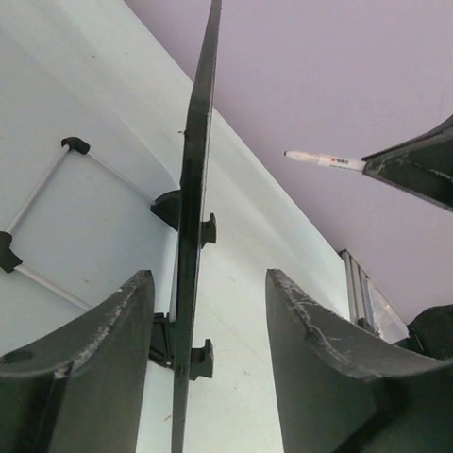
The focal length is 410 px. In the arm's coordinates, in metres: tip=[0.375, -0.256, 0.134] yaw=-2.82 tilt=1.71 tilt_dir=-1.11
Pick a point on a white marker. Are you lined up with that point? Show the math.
White marker: at (354, 167)
Where the gripper would land, going straight down: (29, 408)
Gap right in the image ≈ 0.140 m
Gap up in the image ≈ 0.205 m
Image right, in the arm's axes = (cos(yaw), sin(yaw)) = (cos(-2.82), sin(-2.82)) = (-0.949, -0.316)
Image up, in the arm's axes = (-sin(yaw), cos(yaw)) = (0.316, -0.949)
Move = gap right × image right + gap up × image up = 0.140 × (-0.949, -0.316) + 0.205 × (0.316, -0.949) = (-0.068, -0.239) m
New position = tip + move = (0.375, -0.256) + (-0.068, -0.239) = (0.307, -0.495) m
Length of the move = √((-0.068)² + (-0.239)²) = 0.248 m
Lined up (within 0.02 m)? 0.248 ≥ 0.02, so no
